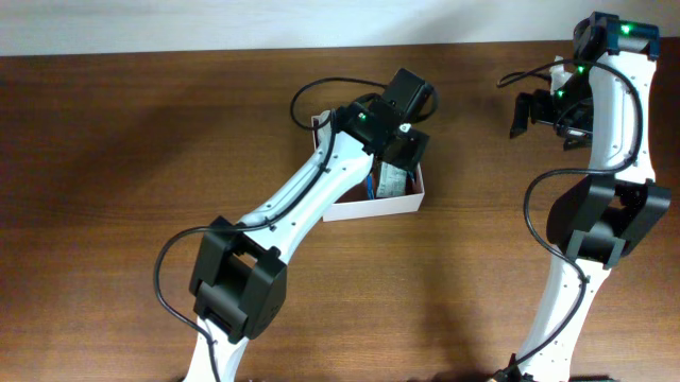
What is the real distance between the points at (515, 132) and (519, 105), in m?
0.04
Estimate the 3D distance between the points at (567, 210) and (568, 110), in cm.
22.2
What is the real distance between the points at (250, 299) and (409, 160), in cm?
37.0
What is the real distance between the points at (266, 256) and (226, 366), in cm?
20.2
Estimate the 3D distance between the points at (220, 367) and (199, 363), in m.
0.03
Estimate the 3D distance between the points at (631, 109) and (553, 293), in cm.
25.4
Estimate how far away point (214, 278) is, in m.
0.51
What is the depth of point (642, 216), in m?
0.56
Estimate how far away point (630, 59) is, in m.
0.61
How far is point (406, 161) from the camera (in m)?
0.76
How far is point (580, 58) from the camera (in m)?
0.68
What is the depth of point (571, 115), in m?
0.76
